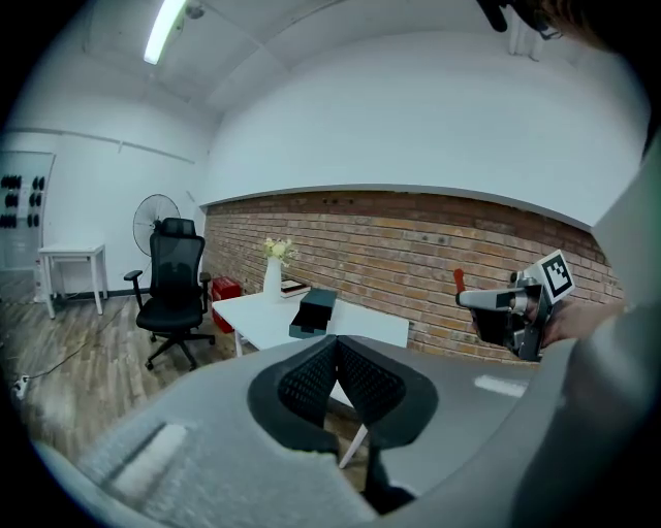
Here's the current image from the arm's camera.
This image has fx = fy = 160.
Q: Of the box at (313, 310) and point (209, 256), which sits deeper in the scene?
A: point (209, 256)
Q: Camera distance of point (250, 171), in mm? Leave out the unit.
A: 1234
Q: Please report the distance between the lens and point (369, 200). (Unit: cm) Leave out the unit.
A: 88.2
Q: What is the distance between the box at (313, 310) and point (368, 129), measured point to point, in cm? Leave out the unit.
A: 102.8
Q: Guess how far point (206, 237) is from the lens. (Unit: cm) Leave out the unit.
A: 209.5
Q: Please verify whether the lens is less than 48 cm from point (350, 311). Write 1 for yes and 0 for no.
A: 0
